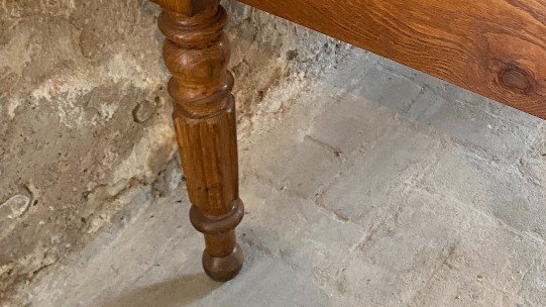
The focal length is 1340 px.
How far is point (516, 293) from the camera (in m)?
2.289
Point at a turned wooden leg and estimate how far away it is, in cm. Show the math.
Pixel: (206, 130)
Edges: (192, 16), (223, 278)
Size in pixels = √((223 − 192)² + (278 − 16)²) = 264 px
True size ≈ 40.3 cm
Distance from the camera = focal length × true size / size in pixels = 1340 × 40.3 / 264 = 204.6 cm
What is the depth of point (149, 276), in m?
2.256
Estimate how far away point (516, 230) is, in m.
2.425
